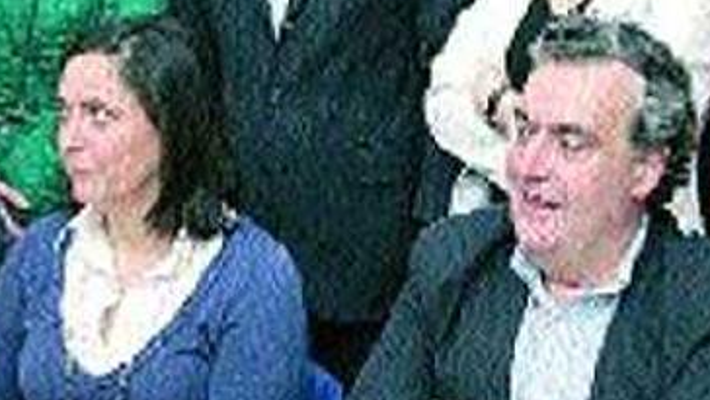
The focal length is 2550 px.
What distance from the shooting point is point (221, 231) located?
10.2 ft

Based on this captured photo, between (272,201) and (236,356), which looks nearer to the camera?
(236,356)

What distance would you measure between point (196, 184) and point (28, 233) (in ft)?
0.80

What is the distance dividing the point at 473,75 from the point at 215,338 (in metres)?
0.51

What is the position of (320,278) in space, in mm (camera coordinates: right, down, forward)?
(-48, 108, 3556)

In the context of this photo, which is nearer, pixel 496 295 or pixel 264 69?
pixel 496 295

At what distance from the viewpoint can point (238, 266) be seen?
3.06 m

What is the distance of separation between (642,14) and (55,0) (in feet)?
2.85

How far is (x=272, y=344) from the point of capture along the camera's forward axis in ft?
9.88

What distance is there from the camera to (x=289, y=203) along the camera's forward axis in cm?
354

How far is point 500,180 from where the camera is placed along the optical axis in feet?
10.8

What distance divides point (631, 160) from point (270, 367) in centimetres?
49

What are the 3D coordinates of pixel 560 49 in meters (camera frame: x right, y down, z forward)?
(0.23, -0.17, 2.87)

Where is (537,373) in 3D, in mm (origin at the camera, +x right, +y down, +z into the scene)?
(205, 196, 2917)

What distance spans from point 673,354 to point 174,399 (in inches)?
23.5

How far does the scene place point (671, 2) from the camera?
10.3ft

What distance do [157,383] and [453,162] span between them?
0.60m

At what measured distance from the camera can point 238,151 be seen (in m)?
3.58

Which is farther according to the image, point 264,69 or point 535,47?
point 264,69

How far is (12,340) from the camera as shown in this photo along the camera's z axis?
317 centimetres

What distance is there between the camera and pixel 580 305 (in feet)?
9.53
